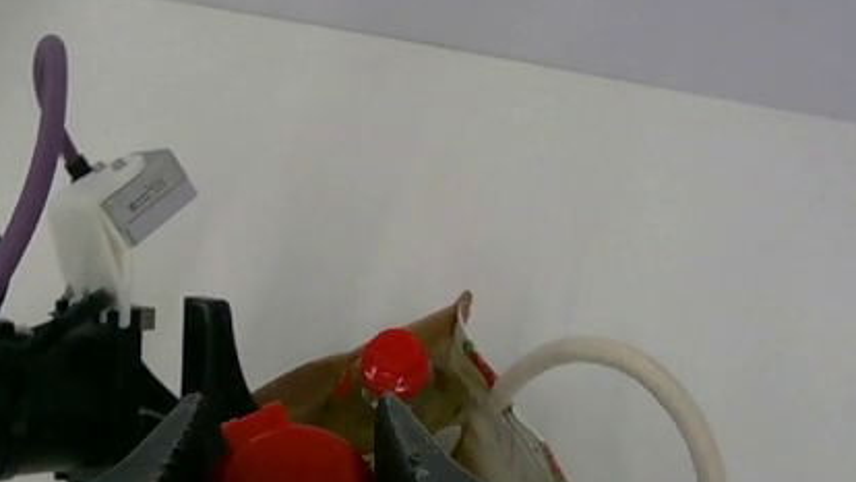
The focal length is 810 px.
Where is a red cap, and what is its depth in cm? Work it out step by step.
Position in the image: (398, 367)
Endpoints: (362, 365), (429, 365)
Size in the image = 429 − 362 = 67 px
Actual size ≈ 2.9 cm
Depth = focal length × actual size / size in the image = 810 × 2.9 / 67 = 35.1 cm
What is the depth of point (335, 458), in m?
0.117
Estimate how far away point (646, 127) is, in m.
0.635
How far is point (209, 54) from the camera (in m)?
0.716
